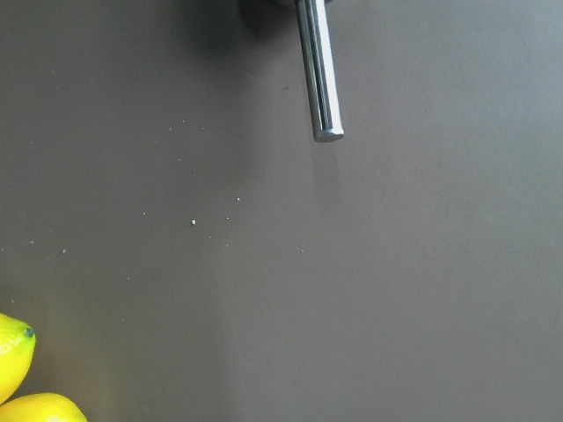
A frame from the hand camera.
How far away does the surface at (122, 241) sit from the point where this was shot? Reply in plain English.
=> Roughly 299 millimetres.
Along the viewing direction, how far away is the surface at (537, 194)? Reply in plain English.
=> Estimated at 298 millimetres.
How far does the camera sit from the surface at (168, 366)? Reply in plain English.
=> It's about 301 millimetres away.
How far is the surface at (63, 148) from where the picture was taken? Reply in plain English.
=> I'd estimate 298 millimetres.
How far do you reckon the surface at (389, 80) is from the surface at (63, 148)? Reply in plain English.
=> 243 millimetres
